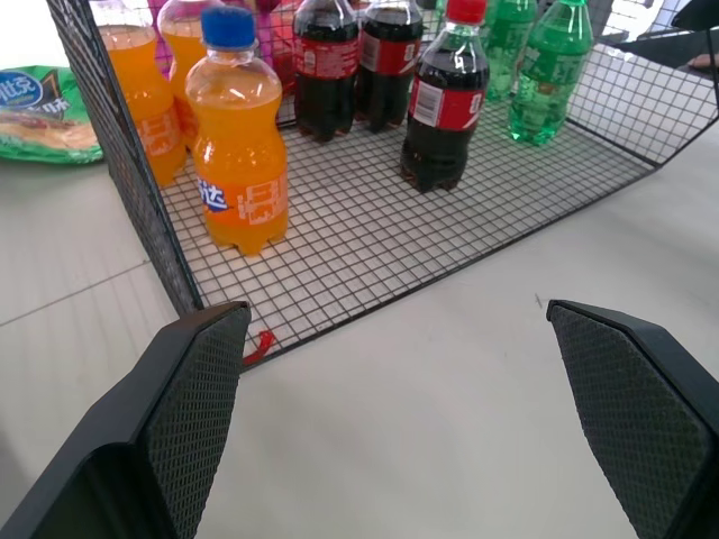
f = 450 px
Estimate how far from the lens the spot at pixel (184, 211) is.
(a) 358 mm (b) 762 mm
a
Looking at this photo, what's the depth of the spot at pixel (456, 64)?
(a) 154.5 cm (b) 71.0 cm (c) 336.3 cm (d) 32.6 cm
d
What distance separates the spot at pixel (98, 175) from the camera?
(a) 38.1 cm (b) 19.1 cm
a
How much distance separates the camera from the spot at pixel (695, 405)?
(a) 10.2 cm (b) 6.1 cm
b
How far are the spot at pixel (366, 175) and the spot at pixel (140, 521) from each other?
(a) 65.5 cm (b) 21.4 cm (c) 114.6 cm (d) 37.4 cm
d
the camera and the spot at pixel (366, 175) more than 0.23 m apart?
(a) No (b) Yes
b
